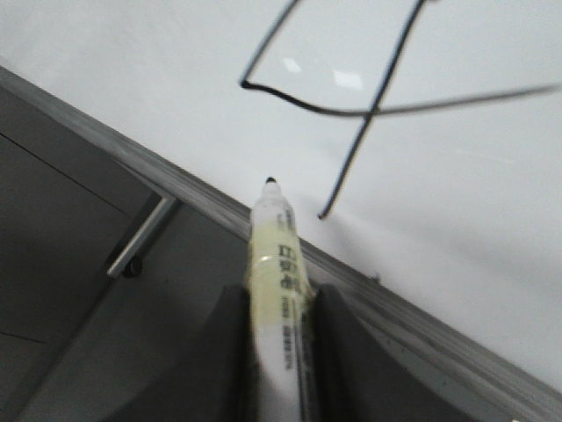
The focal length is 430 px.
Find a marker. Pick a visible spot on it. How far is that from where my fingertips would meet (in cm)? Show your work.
Where the fingertips would meet: pixel (287, 318), depth: about 11.7 cm
Marker: pixel (279, 289), depth: about 10.7 cm
Forward = object depth - fingertip depth = 10.7 - 11.7 = -1.0 cm
Right of the fingertips: about -0.2 cm
Down from the fingertips: about -1.0 cm
Distance = sqrt(forward^2 + right^2 + down^2) = sqrt((-1.0)^2 + (-0.2)^2 + (-1.0)^2) = 1.4 cm
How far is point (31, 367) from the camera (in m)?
1.258
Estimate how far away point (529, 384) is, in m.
0.168
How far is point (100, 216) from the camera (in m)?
1.224
